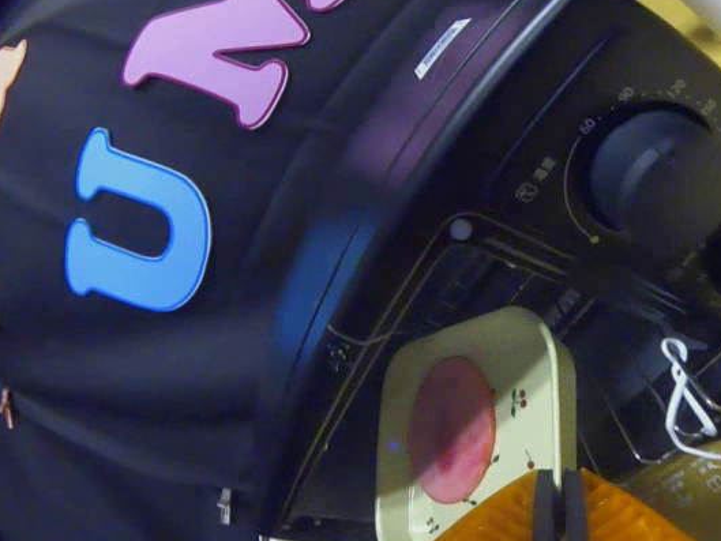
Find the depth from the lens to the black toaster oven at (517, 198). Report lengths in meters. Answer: Estimated at 0.094 m.
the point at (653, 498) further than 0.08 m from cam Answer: Yes.
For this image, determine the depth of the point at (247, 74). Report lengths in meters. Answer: Roughly 0.600 m.
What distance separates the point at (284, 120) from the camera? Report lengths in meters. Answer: The depth is 0.636 m.
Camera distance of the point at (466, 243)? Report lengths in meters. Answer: I'd say 0.103 m.
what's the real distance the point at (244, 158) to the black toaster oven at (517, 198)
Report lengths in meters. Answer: My estimate is 0.642 m.
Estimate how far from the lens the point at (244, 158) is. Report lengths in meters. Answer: That's 0.669 m.
